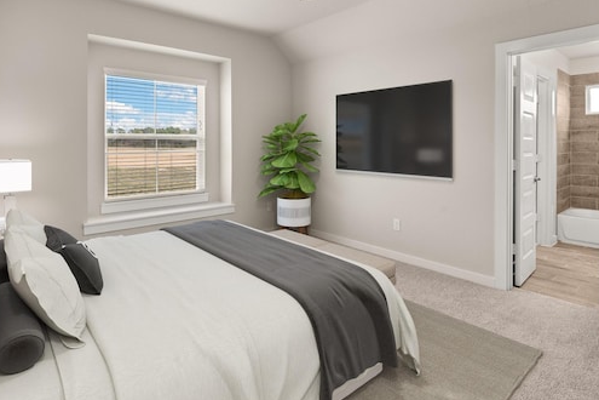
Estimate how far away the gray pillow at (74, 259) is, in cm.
173.2
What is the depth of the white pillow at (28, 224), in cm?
201.2
